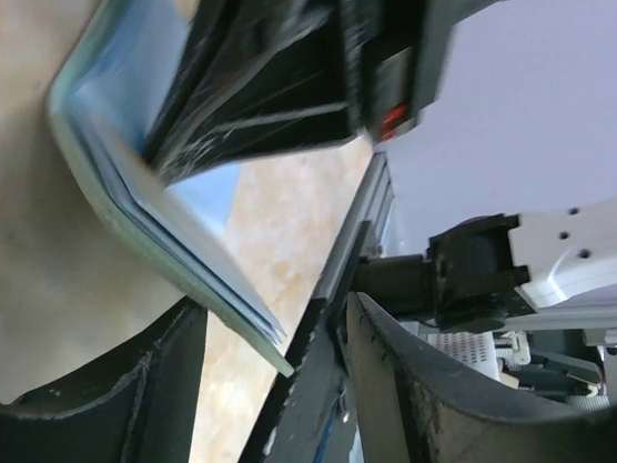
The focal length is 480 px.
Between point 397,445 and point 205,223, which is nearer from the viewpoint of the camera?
point 397,445

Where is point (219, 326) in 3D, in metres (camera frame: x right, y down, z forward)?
(-0.044, 0.047, 0.231)

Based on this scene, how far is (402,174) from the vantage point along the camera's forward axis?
745mm

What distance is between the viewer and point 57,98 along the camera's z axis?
14.8 centimetres

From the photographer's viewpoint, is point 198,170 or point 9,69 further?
point 198,170

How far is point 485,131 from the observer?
27.07 inches

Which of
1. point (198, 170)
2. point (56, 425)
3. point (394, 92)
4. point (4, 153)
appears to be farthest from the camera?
point (198, 170)

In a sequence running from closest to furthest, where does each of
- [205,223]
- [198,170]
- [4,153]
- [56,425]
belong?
[56,425]
[4,153]
[198,170]
[205,223]

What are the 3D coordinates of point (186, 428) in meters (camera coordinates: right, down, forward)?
(-0.029, 0.047, 0.112)

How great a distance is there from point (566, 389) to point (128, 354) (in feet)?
4.93

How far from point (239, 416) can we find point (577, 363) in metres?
1.33

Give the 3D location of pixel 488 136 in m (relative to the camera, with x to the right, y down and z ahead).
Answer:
(0.250, -0.133, 0.690)

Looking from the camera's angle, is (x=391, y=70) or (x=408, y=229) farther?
(x=408, y=229)

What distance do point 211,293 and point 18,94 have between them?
8.3 centimetres

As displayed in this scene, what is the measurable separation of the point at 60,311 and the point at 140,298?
0.04m

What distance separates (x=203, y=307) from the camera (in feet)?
0.44

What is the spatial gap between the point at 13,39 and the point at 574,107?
2.219 ft

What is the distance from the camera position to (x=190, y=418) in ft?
0.38

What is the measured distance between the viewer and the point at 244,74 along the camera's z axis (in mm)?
138

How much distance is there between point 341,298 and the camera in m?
0.40

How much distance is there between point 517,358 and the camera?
1386mm

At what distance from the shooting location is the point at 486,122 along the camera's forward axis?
2.239 feet

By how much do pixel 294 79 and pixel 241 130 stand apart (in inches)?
1.08
